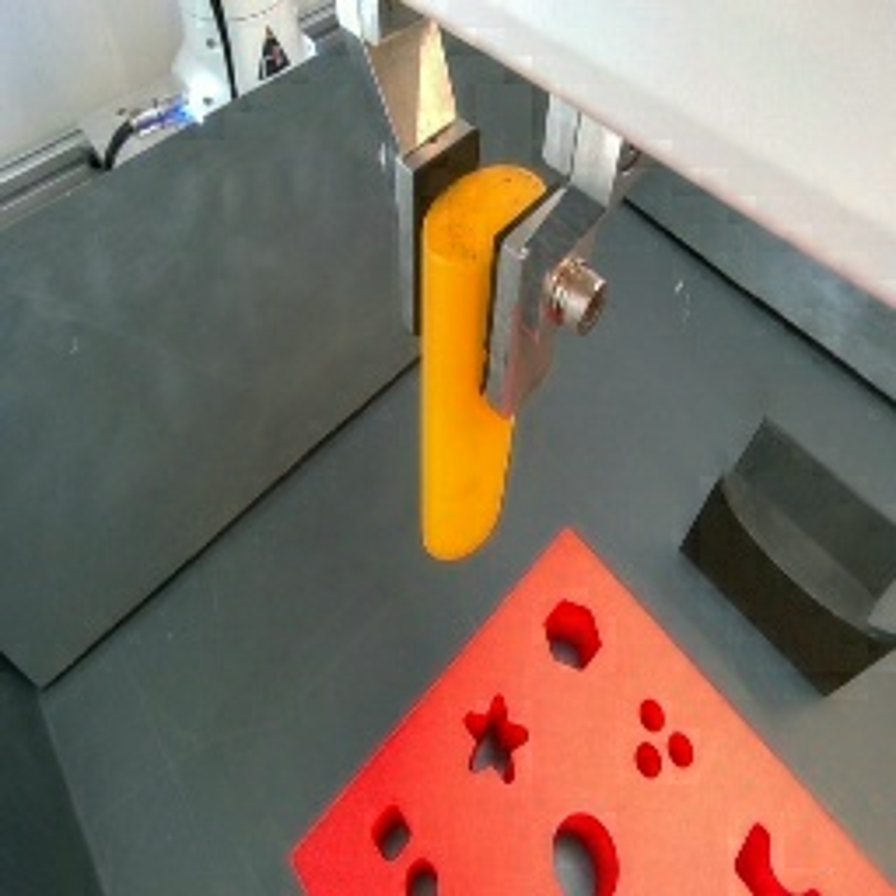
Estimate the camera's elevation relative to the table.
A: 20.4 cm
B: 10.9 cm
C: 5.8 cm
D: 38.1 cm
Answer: D
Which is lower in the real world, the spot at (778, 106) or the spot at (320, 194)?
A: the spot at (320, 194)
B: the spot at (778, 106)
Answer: A
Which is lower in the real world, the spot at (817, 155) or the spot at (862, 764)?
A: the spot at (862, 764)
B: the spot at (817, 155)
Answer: A
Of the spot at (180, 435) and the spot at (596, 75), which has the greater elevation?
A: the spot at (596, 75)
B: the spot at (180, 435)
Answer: A
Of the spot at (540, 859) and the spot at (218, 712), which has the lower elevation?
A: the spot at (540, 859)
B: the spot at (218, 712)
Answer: B
